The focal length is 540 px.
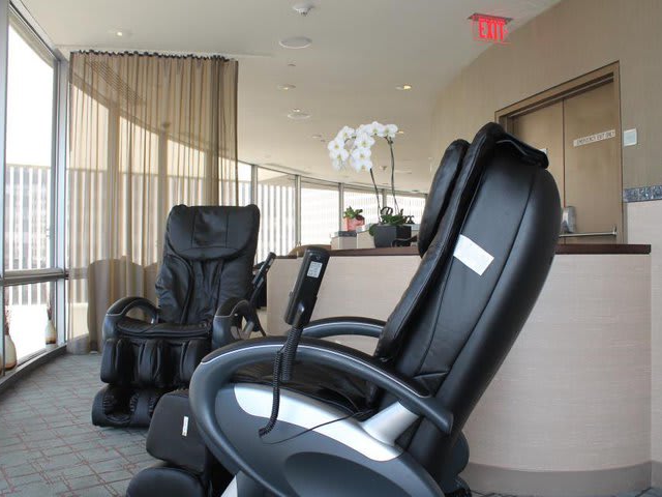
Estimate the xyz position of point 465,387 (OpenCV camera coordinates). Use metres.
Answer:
(0.27, 0.28, 1.08)

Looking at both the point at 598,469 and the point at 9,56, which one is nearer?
the point at 598,469

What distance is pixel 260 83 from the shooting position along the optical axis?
688 centimetres

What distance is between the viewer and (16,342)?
168 inches

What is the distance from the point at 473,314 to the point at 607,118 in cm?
431

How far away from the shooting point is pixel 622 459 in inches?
84.8

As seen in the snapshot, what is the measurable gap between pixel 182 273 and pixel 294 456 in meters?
2.56

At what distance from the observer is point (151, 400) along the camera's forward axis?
2986mm

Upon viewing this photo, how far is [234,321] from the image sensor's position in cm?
306

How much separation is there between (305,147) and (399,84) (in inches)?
153

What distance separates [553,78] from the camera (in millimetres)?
4989

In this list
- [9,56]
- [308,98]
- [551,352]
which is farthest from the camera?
[308,98]

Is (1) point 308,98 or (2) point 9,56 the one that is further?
(1) point 308,98

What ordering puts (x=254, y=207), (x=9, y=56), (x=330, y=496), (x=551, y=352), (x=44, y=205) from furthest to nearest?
(x=44, y=205) > (x=9, y=56) > (x=254, y=207) > (x=551, y=352) > (x=330, y=496)

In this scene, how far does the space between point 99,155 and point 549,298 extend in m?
4.73

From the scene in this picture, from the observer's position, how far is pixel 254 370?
1.43 metres

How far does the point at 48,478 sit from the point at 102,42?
446 cm

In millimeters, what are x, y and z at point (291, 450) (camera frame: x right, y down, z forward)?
(-85, 431, 1148)

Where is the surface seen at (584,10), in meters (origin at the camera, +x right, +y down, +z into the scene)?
(2.14, -2.00, 4.56)

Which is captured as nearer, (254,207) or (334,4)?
(254,207)

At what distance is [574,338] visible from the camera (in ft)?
6.95

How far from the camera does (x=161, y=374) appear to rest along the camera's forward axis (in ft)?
9.72

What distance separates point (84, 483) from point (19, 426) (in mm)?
1072
